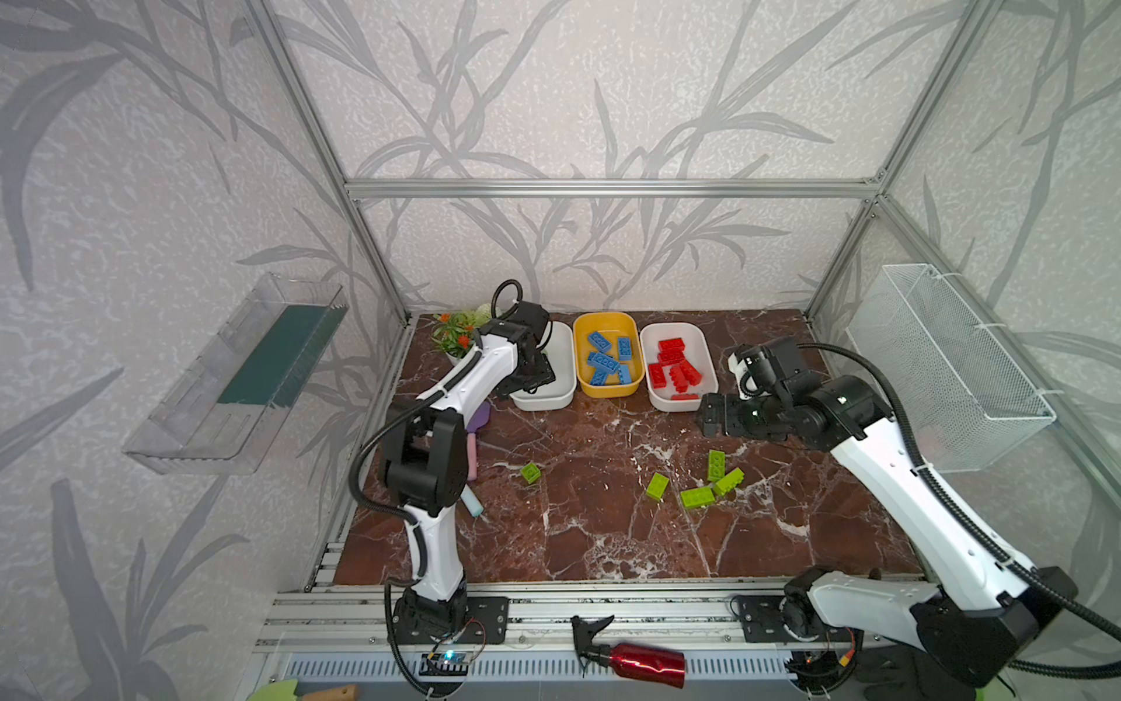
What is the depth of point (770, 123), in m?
0.877
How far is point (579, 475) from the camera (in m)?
0.928
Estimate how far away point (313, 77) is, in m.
0.803
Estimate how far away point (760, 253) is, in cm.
113.3
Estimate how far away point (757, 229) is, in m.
1.071
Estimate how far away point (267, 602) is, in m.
0.761
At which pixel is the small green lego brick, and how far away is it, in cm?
(658, 484), 90.1 cm
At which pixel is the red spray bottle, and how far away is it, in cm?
(623, 659), 68.0 cm
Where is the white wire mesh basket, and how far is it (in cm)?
(989, 415), 59.8 cm
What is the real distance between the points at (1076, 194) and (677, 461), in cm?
75.7
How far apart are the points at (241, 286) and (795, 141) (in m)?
1.085
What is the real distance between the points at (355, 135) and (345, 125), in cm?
2.3
